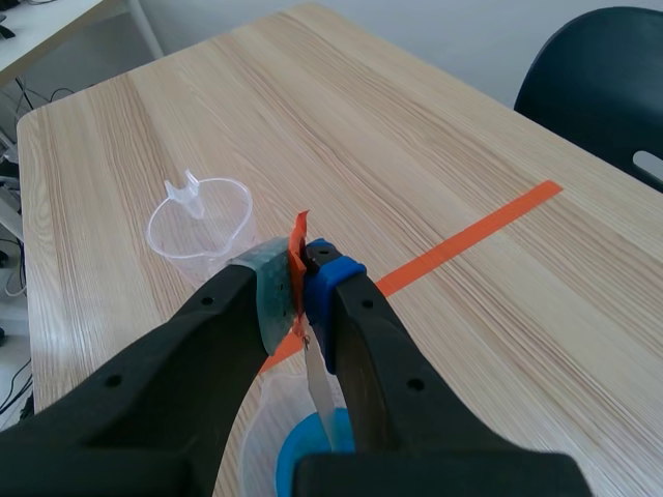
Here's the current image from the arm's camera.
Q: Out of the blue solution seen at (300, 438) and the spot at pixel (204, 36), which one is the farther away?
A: The spot at pixel (204, 36).
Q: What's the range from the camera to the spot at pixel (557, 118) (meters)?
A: Approx. 0.543 m.
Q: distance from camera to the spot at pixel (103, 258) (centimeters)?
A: Approx. 45.1 cm.
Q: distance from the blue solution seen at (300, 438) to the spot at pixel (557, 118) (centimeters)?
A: Approx. 51.8 cm.
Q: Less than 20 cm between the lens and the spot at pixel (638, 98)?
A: No.
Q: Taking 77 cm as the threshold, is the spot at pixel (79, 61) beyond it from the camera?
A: Yes.
